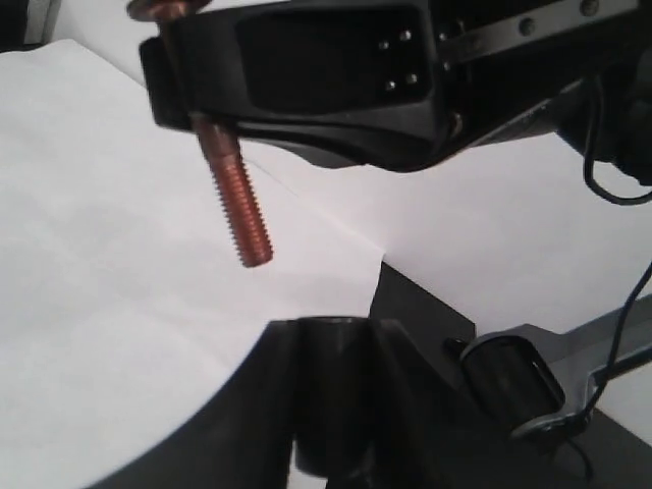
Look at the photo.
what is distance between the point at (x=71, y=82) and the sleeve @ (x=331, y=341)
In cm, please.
71.6

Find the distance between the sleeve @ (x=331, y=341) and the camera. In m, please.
0.108

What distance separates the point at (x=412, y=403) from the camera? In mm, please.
80

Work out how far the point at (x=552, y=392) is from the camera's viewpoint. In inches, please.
18.1

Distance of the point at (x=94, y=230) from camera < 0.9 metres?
yes

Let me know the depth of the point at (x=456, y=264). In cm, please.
76.0

